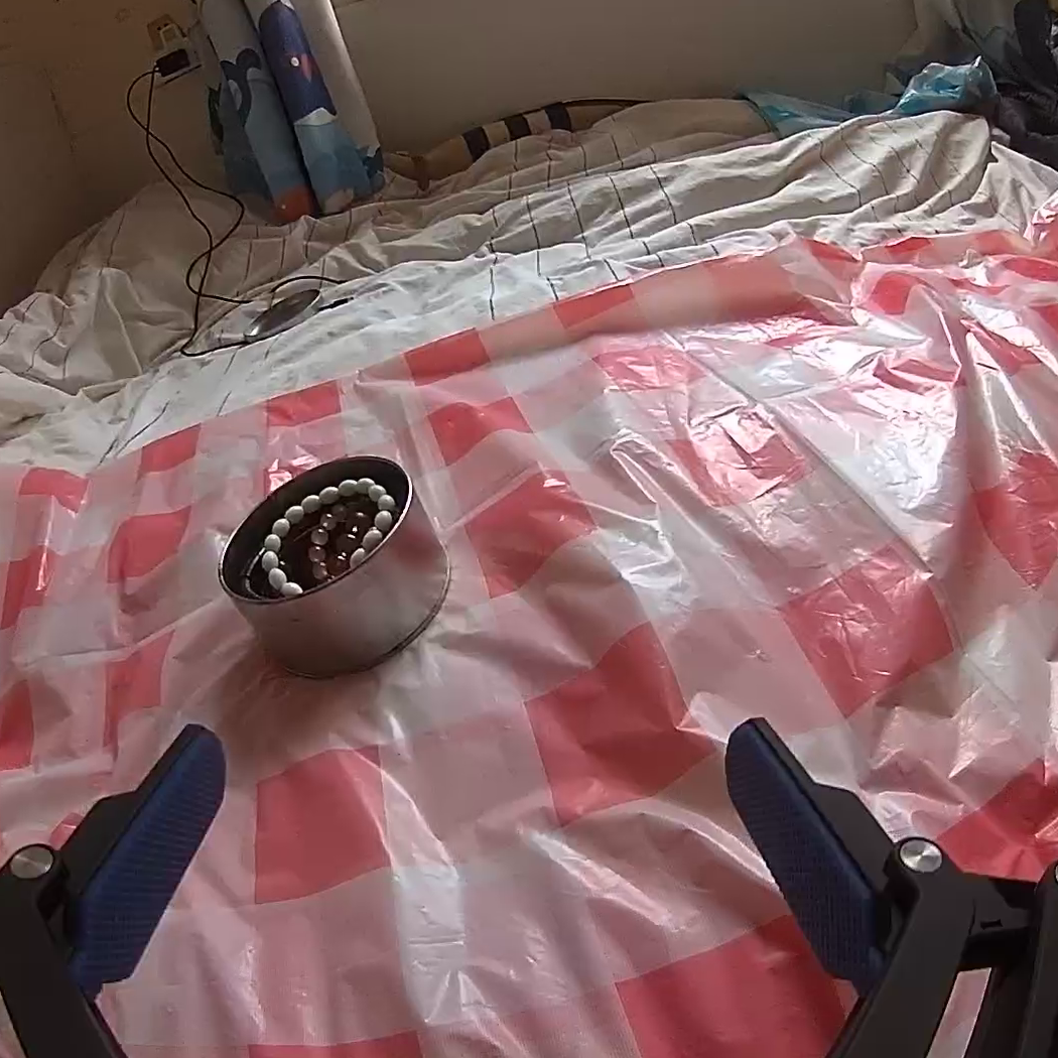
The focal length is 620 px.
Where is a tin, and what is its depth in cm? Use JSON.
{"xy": [339, 614], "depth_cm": 24.2}
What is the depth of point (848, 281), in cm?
38.1
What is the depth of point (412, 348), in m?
0.469
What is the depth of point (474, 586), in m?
0.269
